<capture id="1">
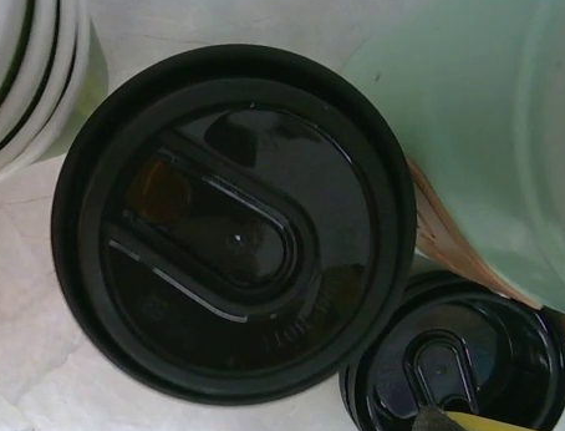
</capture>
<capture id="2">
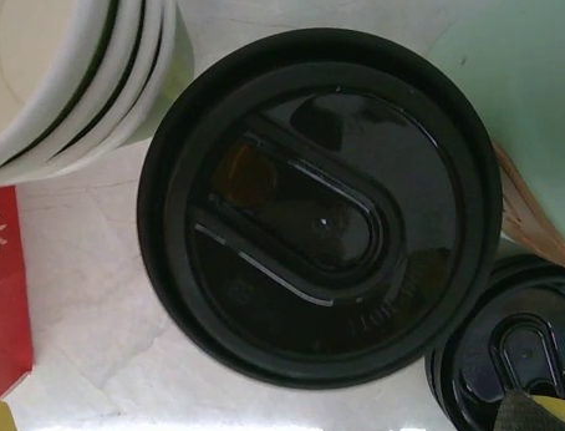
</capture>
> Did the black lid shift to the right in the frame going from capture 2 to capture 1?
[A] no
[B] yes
A
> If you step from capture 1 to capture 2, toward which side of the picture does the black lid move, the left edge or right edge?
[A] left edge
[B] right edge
B
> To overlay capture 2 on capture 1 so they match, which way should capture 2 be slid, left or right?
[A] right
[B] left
B
